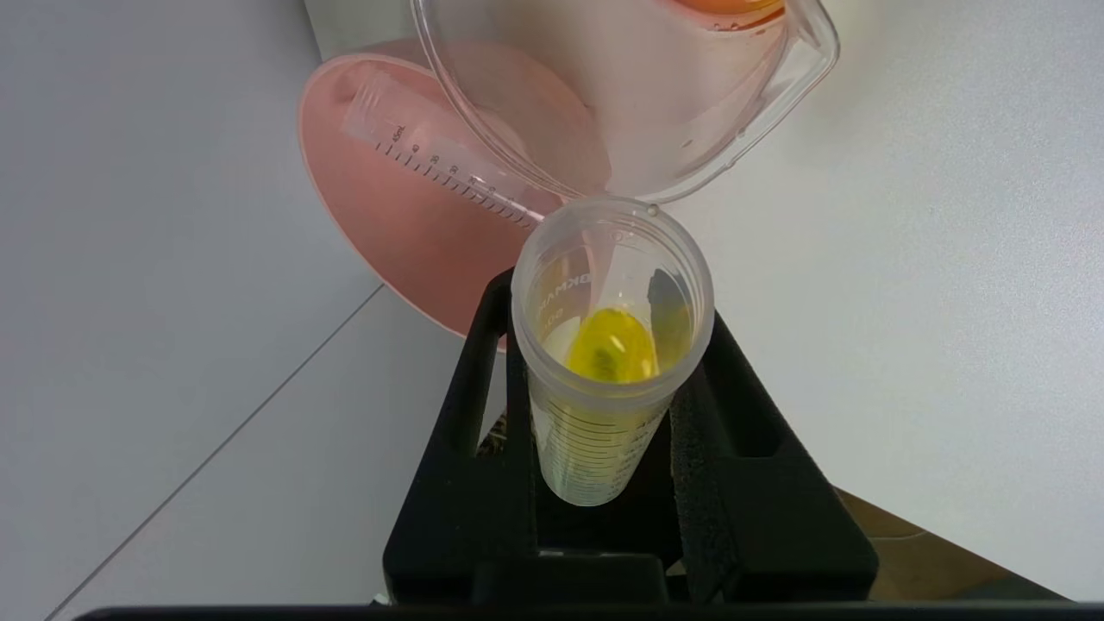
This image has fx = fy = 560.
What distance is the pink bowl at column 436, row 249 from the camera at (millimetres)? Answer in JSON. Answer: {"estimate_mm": 304}
